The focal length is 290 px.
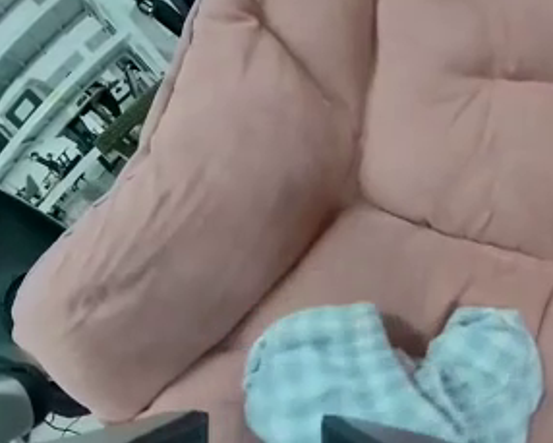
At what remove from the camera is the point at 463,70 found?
0.229 metres

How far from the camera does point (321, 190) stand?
0.953ft

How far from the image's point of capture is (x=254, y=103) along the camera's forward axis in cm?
26.5

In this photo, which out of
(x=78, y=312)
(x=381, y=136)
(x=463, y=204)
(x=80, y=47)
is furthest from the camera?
(x=80, y=47)

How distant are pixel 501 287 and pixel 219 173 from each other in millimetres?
261

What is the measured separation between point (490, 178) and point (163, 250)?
280 millimetres

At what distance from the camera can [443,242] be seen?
0.842 feet

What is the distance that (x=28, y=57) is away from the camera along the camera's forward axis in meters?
1.626

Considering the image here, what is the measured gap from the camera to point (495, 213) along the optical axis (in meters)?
0.224

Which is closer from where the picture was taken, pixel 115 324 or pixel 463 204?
pixel 115 324

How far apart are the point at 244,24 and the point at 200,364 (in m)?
0.339

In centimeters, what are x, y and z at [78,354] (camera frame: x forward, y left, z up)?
(20.2, 17.2, -11.0)

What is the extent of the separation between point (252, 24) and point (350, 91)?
0.396 ft

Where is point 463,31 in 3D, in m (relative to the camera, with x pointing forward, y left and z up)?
(0.218, -0.161, 0.170)

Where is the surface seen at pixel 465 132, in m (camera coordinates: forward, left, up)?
(0.234, -0.164, 0.082)

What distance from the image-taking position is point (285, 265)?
0.924ft

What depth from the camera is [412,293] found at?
0.239 m

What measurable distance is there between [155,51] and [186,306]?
2.175 m

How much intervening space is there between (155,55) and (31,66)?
984mm

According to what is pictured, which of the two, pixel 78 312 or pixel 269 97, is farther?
pixel 269 97

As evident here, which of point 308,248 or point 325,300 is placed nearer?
point 325,300

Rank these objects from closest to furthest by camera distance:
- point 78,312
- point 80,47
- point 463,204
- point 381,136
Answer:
point 78,312, point 463,204, point 381,136, point 80,47

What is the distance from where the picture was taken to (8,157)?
1.438 meters
